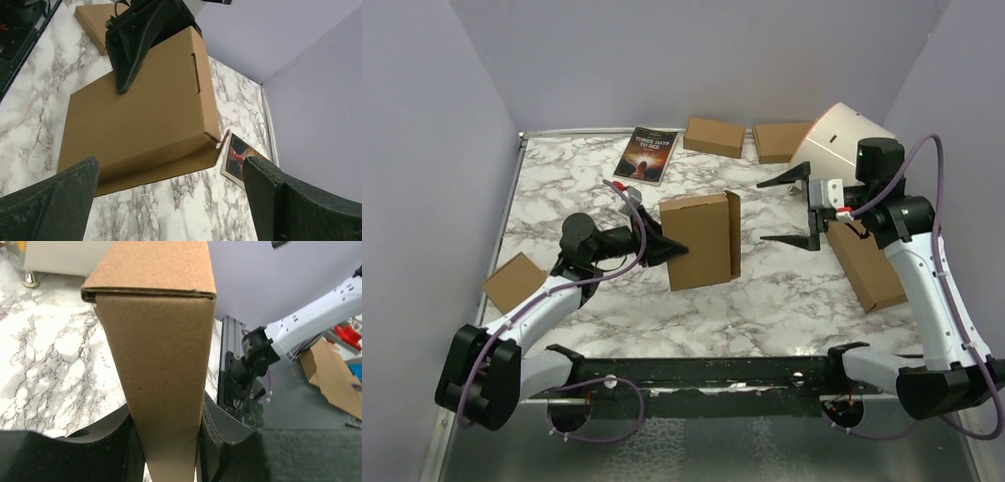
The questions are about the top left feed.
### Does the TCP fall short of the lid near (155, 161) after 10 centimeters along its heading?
No

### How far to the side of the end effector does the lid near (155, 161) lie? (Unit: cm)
1.7 centimeters left

